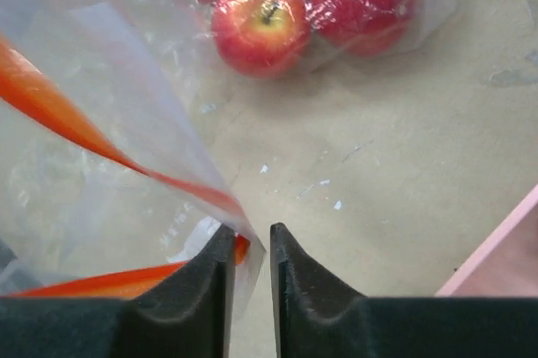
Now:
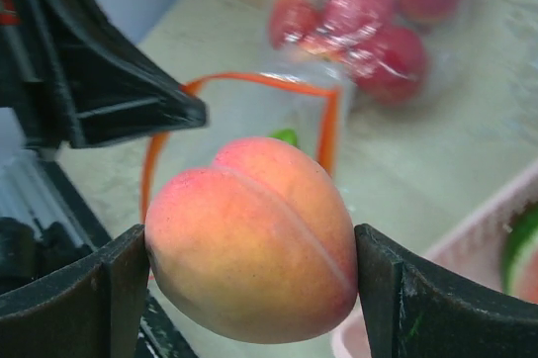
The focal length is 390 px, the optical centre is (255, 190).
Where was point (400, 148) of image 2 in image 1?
[390, 114]
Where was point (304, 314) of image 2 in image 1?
moved
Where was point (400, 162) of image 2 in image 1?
[393, 134]
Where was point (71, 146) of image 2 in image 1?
moved
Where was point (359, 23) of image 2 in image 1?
out of view
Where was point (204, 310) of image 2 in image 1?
moved
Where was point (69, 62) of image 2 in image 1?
moved
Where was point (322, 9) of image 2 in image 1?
out of view
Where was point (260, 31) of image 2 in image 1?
out of view
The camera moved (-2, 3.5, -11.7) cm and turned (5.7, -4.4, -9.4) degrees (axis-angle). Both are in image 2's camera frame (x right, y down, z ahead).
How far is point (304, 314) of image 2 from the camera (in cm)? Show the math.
Same point in image 1: it moved, so can't triangulate
Depth ≈ 11.7 cm
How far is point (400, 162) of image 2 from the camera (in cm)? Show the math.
Same point in image 1: (393, 134)
Lens distortion: small
With the camera's turn undone = (393, 134) rotated by (-5.7, 4.4, 9.4) degrees = (431, 198)
Disparity in y = 198 - 162 = 36 px
Pixels from centre = 198 - 190 = 8 px
Depth = (focal length * move down - pixels from centre * move ahead) / disparity = (390 * 3.5 - 8 * (-11.7)) / 36 = (1365 - (-93.6)) / 36 = 1458.6 / 36 = 40.5 cm
